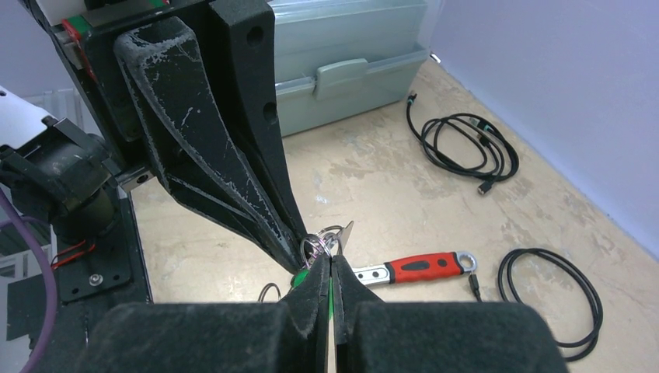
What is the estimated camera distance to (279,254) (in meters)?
0.166

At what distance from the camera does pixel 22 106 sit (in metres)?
0.309

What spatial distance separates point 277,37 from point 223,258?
11.49 inches

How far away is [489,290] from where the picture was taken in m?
0.461

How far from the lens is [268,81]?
13.5 centimetres

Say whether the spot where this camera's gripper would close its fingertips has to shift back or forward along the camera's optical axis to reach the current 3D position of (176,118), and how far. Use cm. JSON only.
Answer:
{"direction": "back", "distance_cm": 3.5}

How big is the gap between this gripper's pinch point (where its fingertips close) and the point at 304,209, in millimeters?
352

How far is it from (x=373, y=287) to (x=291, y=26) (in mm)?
354

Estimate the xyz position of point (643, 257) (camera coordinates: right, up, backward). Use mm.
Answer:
(499, -108, -542)

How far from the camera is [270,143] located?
147mm

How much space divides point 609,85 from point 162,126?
69.8cm

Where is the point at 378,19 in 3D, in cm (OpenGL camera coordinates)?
(6.5, 25.8, -50.6)

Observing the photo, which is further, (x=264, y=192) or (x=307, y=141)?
(x=307, y=141)

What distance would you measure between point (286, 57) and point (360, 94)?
17.6 cm

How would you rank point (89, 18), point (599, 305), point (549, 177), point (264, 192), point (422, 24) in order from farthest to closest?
point (549, 177) → point (422, 24) → point (599, 305) → point (264, 192) → point (89, 18)

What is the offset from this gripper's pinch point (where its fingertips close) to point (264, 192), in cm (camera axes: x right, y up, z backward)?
(-3.0, 2.6, -0.4)

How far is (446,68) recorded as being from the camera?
33.57 inches

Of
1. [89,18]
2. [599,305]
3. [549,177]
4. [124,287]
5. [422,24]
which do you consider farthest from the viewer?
[549,177]

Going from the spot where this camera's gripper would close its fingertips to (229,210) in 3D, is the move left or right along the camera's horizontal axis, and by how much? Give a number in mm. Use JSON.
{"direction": "left", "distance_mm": 49}

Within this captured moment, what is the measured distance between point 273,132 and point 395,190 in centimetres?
42.1

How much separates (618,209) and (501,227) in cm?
24.8

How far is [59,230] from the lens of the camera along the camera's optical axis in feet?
1.245

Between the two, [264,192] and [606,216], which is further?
[606,216]

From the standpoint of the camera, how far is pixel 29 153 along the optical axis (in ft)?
1.003

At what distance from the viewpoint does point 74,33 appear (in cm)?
9.4

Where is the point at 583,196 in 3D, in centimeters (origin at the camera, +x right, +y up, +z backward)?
(45.3, -1.0, -61.2)
